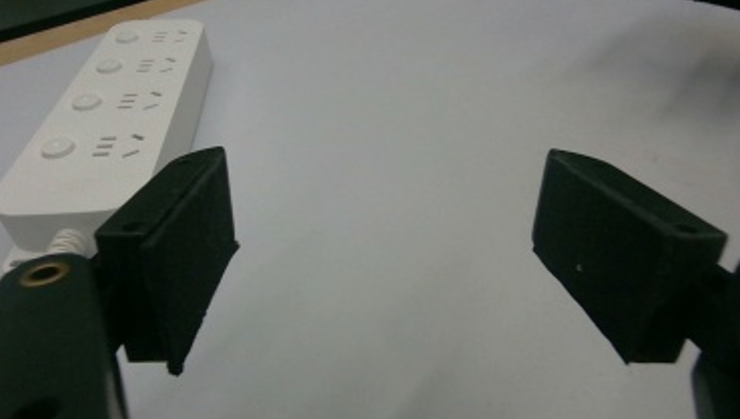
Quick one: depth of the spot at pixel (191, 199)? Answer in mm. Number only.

84

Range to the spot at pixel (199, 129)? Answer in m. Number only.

0.274

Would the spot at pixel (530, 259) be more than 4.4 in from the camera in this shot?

Yes.

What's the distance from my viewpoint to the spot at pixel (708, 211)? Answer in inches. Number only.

9.3

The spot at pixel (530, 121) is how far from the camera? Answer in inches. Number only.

11.4

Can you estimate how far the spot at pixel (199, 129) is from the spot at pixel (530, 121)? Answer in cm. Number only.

21.6

